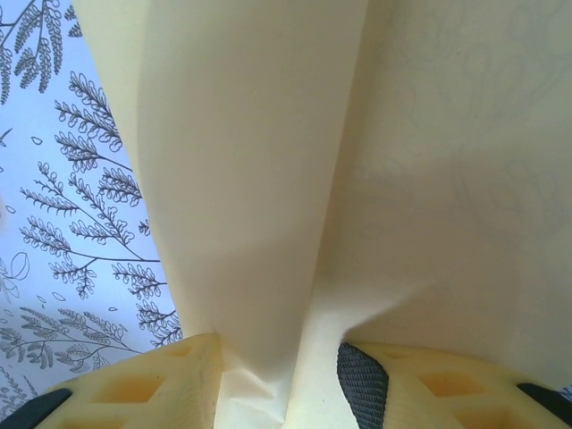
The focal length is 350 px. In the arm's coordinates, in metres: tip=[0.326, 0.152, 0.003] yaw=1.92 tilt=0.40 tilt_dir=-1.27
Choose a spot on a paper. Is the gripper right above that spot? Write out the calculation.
Paper: at (445, 246)
Spot straight below the gripper: (293, 347)
Error right in the image ≈ 0.032 m
Error up in the image ≈ 0.036 m
Image right, in the arm's axes = (cos(yaw), sin(yaw)) = (cos(1.92), sin(1.92)) = (-0.342, 0.940)
Image up, in the arm's axes = (-sin(yaw), cos(yaw)) = (-0.940, -0.342)
Move = error right · image right + error up · image up = 0.032 · (-0.342, 0.940) + 0.036 · (-0.940, -0.342) = (-0.045, 0.018) m
Goal = tip + move = (0.326, 0.152) + (-0.045, 0.018) = (0.281, 0.170) m
Length of the move = √((-0.045)² + 0.018²) = 0.048 m
Lined up (within 0.02 m)? 0.048 ≥ 0.02, so no
